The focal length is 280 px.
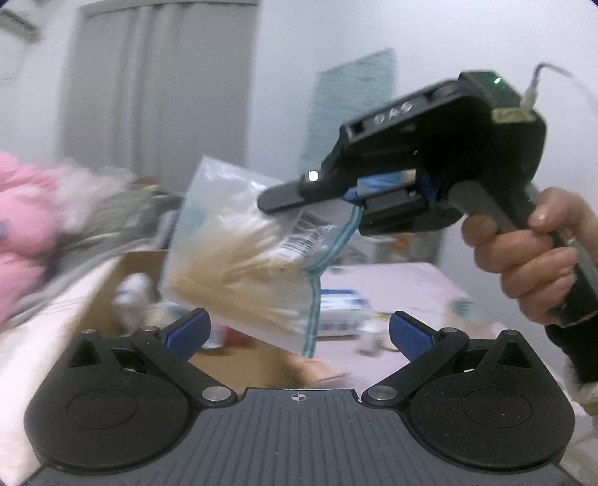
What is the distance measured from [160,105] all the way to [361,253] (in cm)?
239.1

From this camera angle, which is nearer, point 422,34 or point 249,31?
point 422,34

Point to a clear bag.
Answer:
(239,239)

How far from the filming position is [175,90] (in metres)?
2.264

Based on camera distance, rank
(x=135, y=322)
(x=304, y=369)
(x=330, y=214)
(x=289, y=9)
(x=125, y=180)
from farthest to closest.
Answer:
(x=289, y=9) > (x=125, y=180) > (x=135, y=322) > (x=304, y=369) > (x=330, y=214)

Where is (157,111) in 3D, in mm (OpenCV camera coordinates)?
(-1414, -1347, 2283)

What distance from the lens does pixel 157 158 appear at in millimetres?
2450

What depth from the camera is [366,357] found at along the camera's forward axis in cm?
37.6

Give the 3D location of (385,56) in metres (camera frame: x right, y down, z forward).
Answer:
(0.502, -1.128, 1.322)

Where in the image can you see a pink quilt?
[22,224]

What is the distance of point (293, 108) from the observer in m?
2.430

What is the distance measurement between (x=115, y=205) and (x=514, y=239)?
2.772ft

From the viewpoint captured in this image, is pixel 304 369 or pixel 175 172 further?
pixel 175 172

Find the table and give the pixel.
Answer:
[411, 284]

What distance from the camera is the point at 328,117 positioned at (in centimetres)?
207.8

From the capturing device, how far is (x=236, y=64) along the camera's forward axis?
2306mm

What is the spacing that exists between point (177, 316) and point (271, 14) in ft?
9.488

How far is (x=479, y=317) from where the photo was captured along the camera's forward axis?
0.420 m

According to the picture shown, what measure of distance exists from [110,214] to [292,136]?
2202mm

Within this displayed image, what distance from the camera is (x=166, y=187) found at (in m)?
2.575
